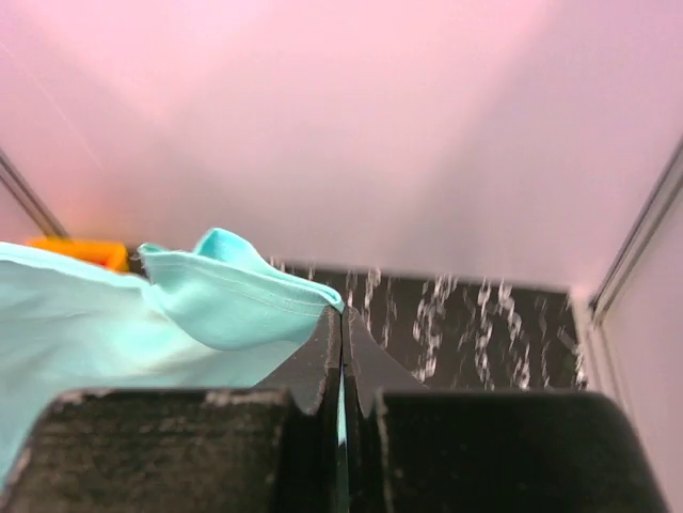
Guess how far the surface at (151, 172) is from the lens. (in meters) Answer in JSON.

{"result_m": 0.789}

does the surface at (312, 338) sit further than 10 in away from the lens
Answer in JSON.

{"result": false}

